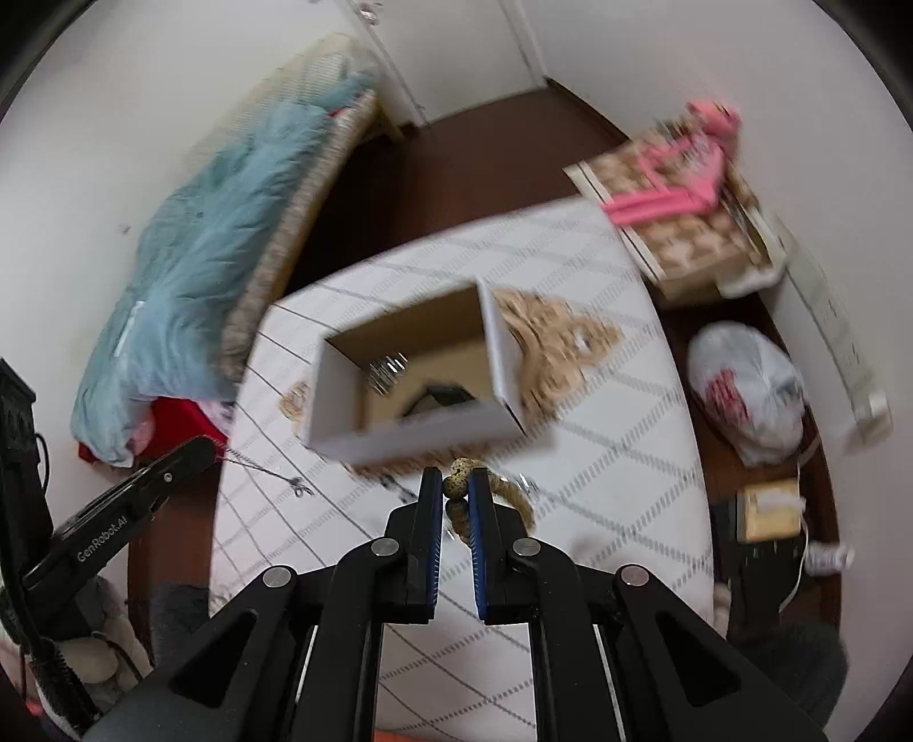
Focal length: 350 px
The distance from the camera to the white plastic bag is 0.431 m.
The true length of the cardboard box seen at [455, 336], not its pixel size, is 0.202 m.
Of the cardboard box seen at [455, 336] and the pink plush toy, the one with the larger depth is the pink plush toy.
From the image, the width of the cardboard box seen at [455, 336] is estimated at 0.133 m.
Taking depth into account, the white plastic bag seen at [746, 382] and the pink plush toy seen at [708, 145] are 0.474 m apart.
